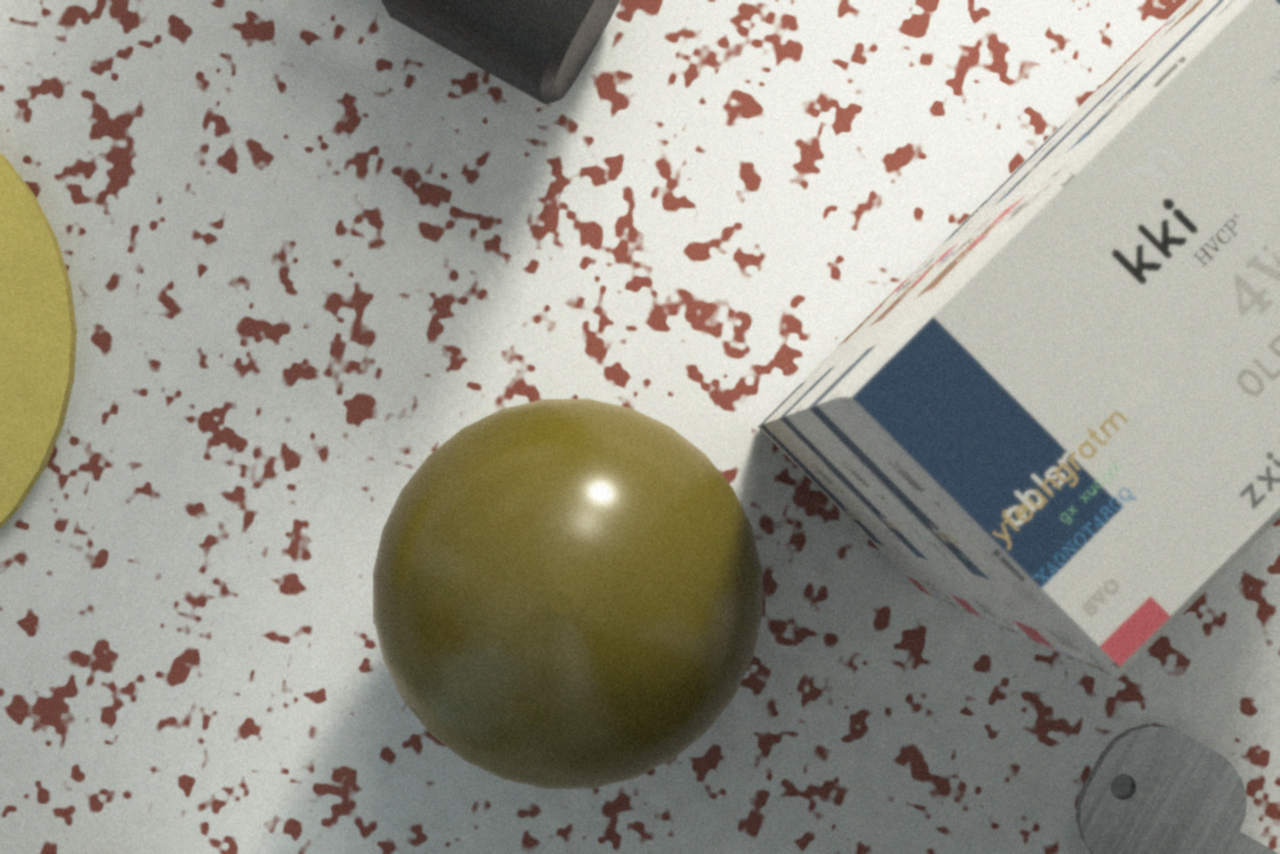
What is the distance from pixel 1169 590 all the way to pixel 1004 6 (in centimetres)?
18.1

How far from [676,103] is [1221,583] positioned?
113 millimetres

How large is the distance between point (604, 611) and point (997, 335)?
11.6cm

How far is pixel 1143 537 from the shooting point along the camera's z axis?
0.745 ft

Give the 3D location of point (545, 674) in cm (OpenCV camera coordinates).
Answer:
(-1.3, 3.3, 33.3)

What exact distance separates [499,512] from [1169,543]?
12.8cm

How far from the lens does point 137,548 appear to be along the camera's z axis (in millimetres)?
388

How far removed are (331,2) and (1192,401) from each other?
20.0 cm

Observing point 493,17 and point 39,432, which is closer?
point 493,17

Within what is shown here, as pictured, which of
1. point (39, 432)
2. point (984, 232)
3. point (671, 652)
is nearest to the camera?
point (984, 232)

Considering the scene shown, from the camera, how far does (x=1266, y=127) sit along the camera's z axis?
22.8cm

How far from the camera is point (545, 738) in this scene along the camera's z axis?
1.109 feet

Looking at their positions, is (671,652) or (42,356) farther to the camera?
(42,356)

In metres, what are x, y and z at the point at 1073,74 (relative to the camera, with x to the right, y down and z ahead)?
(0.068, -0.055, 0.389)

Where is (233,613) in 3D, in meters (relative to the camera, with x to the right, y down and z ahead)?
(-0.063, 0.029, 0.388)

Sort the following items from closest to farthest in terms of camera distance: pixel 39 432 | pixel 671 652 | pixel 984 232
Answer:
pixel 984 232 → pixel 671 652 → pixel 39 432

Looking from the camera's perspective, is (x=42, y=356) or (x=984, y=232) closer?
(x=984, y=232)

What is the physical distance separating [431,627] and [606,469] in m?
0.03

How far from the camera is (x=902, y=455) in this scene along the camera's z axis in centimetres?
22.8

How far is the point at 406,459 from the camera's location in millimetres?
388

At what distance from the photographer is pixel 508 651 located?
0.33 meters

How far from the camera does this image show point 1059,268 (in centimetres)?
22.8

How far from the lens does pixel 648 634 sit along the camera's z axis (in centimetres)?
33.4
